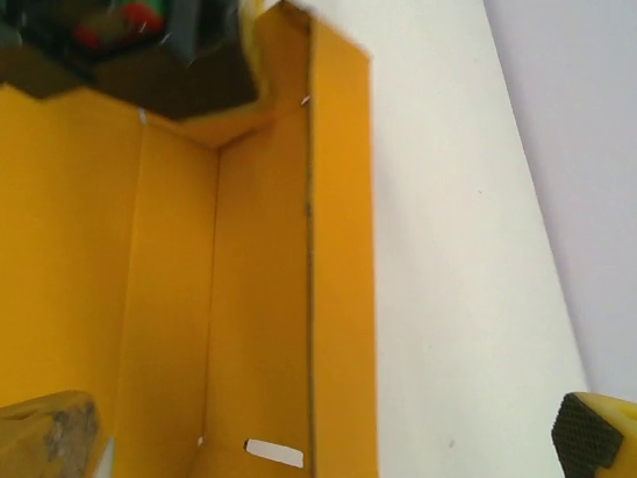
Estimate the real-world distance between pixel (430, 425) and pixel (61, 400). Use mm. Roughly is fine. Digits only.
Answer:
280
Which is closer: pixel (183, 254), pixel (430, 425)?
Answer:
pixel (183, 254)
I want to know how far pixel (422, 211) is from the camera. Use mm. Roughly is fine. Digits only.
Answer:
346
What's the camera depth reading for pixel (109, 392) in mm? Roughly is fine. Digits only.
Answer:
187
need distance pixel (622, 177) to pixel (109, 392)
Use mm. Roughly is fine. Digits only.
Answer:
455
What's the straight distance from pixel (422, 211) over to pixel (183, 254) in mm? Roughly is fine. Digits only.
Answer:
194
What margin of depth does pixel (622, 177) have over pixel (61, 400) in mm? Roughly is fine. Digits only.
Answer:
334
Tell me the distance from the viewpoint to pixel (98, 305). Use mm. Roughly is fine. Digits only.
Answer:
188
